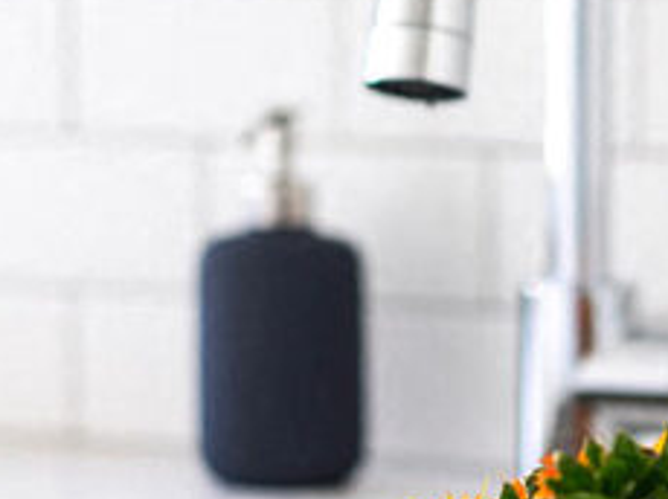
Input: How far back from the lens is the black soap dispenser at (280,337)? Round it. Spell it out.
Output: one hundred eighty centimetres
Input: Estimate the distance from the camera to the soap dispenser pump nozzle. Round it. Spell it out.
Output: one hundred eighty centimetres
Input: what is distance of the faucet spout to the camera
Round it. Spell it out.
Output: one hundred seventy-three centimetres
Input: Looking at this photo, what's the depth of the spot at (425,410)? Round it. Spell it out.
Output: one hundred ninety centimetres
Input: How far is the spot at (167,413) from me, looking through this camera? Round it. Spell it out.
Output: one hundred ninety-five centimetres
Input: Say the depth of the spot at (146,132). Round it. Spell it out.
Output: one hundred ninety-four centimetres
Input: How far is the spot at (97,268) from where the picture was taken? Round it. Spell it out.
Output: one hundred ninety-six centimetres
